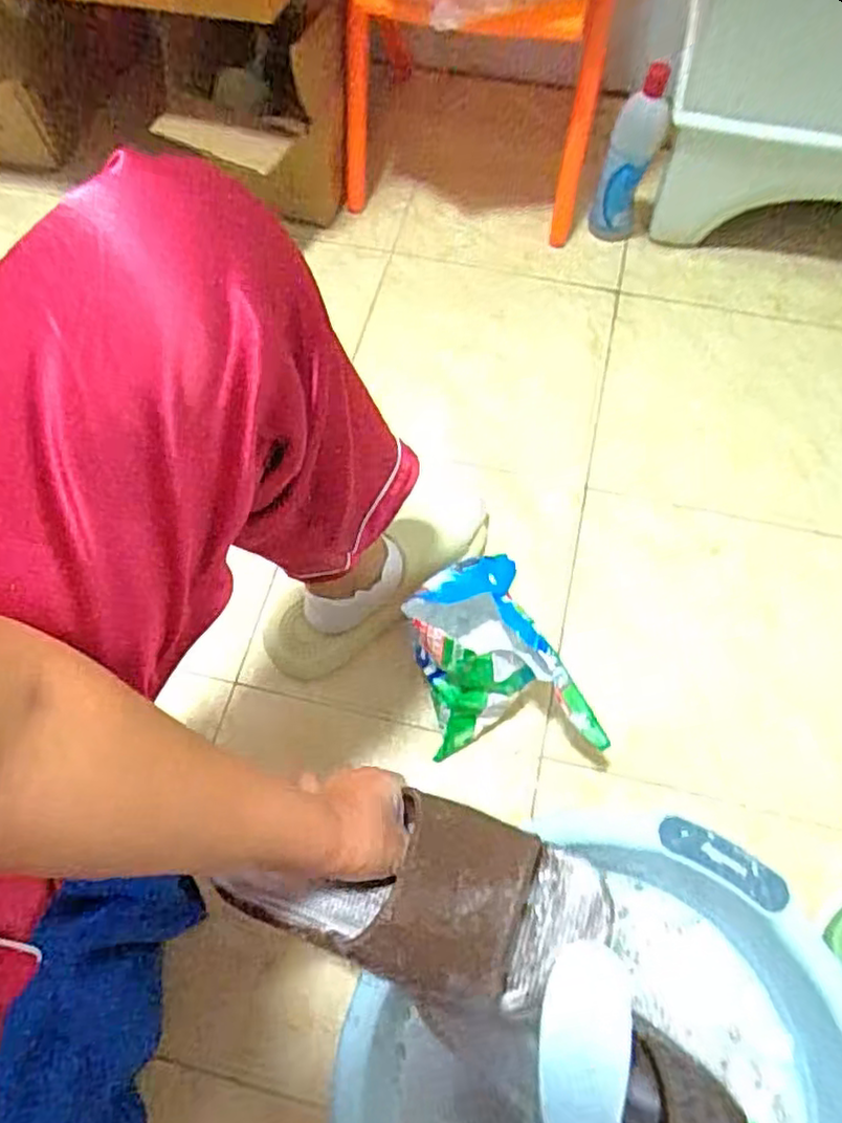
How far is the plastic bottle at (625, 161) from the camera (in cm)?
88.5
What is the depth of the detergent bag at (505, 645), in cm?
65.8
